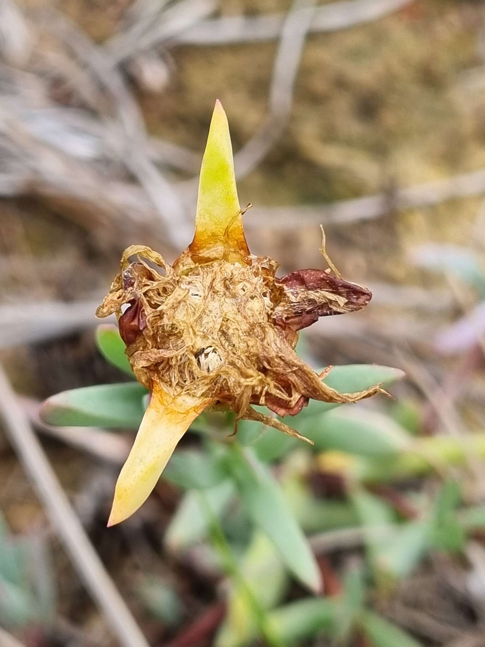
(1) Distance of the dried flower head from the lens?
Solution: 78 millimeters.
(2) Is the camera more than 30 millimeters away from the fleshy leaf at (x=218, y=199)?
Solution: Yes.
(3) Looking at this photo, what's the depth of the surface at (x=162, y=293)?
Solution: 81 millimeters.
